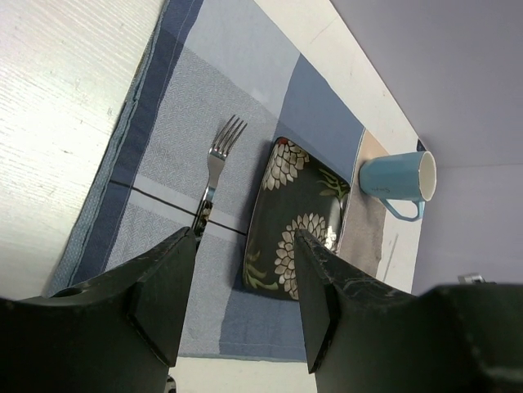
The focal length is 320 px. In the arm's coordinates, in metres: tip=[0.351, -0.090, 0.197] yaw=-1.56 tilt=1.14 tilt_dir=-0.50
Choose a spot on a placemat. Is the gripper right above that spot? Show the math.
Placemat: at (164, 122)
Where the gripper would land: (99, 224)
Gap right in the picture ≈ 0.058 m
Gap up in the picture ≈ 0.097 m
Picture right, in the arm's axes = (cos(yaw), sin(yaw)) = (cos(-1.56), sin(-1.56)) = (0.011, -1.000)
Picture up, in the arm's axes = (-sin(yaw), cos(yaw)) = (1.000, 0.011)
Move = gap right × picture right + gap up × picture up = 0.058 × (0.011, -1.000) + 0.097 × (1.000, 0.011) = (0.098, -0.057) m
Target = tip + move = (0.351, -0.090) + (0.098, -0.057) = (0.449, -0.147) m
Length of the move = √(0.098² + (-0.057)²) = 0.113 m
Lined up (within 0.02 m)? 0.113 ≥ 0.02, so no
